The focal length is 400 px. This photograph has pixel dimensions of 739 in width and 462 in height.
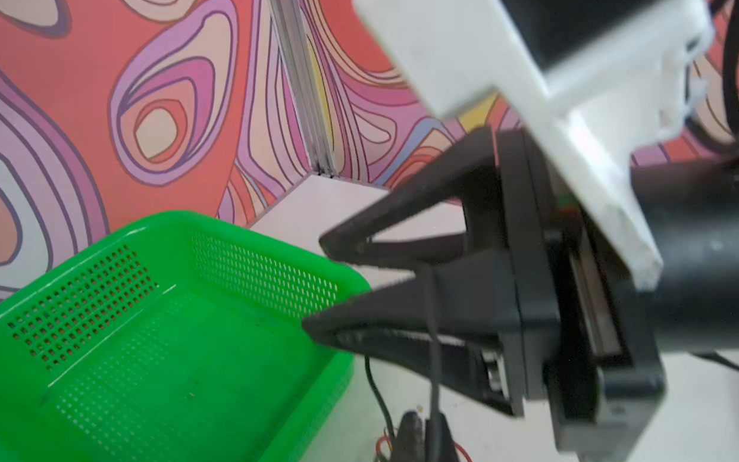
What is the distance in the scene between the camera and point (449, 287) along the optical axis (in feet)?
0.357

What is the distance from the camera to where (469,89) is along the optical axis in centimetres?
6.9

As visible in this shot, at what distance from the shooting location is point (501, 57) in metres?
0.063

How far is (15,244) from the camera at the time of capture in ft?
1.576

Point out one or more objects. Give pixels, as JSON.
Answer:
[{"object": "black cable", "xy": [433, 343]}]

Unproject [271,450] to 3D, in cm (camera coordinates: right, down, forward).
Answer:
(-6.7, 14.6, 30.4)

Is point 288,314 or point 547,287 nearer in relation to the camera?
point 547,287

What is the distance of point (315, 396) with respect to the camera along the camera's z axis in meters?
0.332

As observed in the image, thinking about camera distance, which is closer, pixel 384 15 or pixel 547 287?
pixel 384 15

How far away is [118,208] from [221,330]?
0.659ft

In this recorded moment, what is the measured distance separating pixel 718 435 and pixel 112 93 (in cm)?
72.8

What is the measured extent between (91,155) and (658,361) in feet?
1.954

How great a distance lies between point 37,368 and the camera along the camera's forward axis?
49.0 centimetres

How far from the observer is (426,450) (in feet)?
0.264

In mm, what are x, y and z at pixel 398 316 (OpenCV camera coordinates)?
(9, 23, 118)

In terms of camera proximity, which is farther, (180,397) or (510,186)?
(180,397)

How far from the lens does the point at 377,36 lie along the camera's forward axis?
6.7cm
